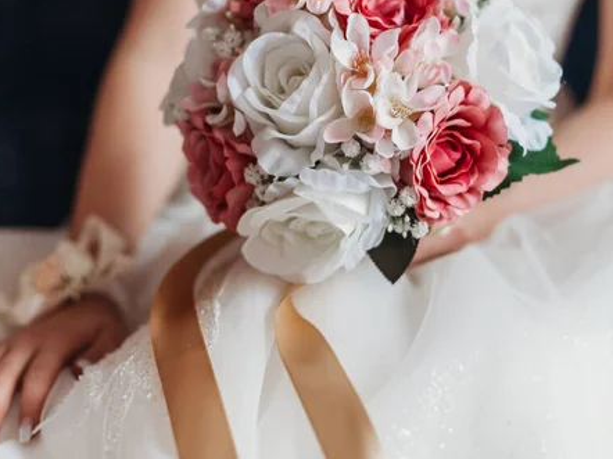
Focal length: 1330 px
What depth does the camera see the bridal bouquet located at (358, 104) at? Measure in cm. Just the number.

73.5

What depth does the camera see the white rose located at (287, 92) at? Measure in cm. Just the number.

74.5

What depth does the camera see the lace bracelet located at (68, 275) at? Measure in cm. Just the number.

94.5

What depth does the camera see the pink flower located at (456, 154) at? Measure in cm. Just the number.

74.2

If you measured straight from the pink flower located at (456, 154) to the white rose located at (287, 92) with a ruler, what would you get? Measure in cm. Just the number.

10.0

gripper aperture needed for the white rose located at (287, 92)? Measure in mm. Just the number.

61

